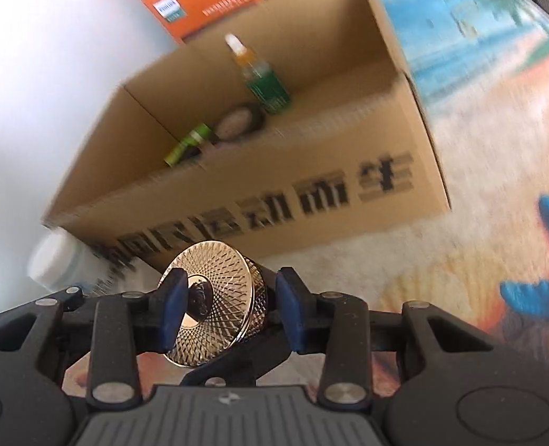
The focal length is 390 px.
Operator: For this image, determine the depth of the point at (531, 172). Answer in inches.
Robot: 8.8 in
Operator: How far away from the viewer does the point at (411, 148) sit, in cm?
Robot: 20.0 cm
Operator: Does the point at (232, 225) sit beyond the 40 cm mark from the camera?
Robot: no
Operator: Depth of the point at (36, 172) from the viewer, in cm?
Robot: 91.4 cm
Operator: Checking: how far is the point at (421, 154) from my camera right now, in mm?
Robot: 203 mm
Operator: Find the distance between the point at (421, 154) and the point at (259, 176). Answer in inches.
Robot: 3.7 in
